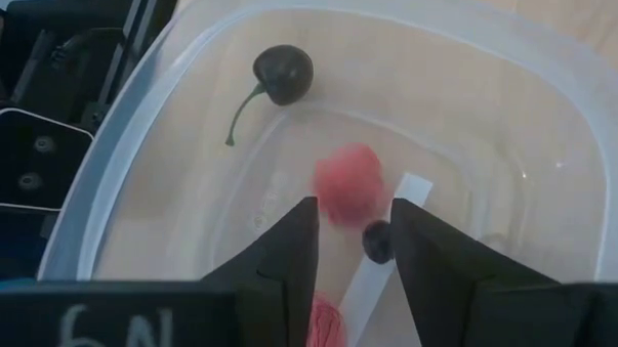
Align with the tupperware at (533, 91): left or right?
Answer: right
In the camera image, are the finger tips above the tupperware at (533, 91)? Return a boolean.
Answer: false
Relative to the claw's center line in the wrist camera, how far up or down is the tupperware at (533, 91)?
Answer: up by 36 millimetres
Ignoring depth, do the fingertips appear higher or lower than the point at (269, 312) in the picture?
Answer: higher
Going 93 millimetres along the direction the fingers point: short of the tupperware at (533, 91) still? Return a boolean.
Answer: false
